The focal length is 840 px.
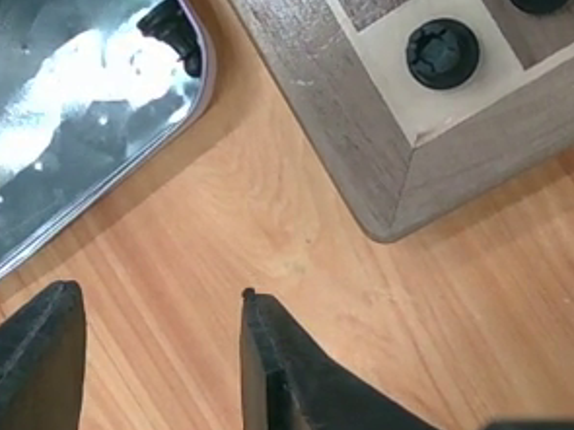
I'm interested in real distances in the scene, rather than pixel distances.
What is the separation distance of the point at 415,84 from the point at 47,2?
0.413 ft

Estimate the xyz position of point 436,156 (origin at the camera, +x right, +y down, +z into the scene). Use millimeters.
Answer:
(38, -15, 220)

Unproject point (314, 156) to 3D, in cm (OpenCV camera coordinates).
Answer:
(0.8, -1.8, 25.5)

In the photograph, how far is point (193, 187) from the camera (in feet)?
0.875

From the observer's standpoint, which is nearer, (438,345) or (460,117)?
(460,117)

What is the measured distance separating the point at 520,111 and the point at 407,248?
0.056m

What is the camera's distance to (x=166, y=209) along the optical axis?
27.0cm

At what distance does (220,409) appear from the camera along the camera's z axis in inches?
10.77

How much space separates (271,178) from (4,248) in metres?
0.100

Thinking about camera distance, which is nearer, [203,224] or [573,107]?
[573,107]

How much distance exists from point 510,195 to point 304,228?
0.197ft

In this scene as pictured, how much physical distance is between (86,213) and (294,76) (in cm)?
9.3

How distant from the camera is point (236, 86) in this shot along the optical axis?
10.16 inches

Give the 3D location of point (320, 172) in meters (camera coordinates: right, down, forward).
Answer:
(0.009, -0.013, 0.255)

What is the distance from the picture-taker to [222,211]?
0.869 feet

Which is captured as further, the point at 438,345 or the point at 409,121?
the point at 438,345

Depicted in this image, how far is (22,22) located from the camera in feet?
0.886

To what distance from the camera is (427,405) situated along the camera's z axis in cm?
25.5

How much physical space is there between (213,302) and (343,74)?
0.089 meters

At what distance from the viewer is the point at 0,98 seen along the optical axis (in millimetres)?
276

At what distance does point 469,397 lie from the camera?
251 millimetres
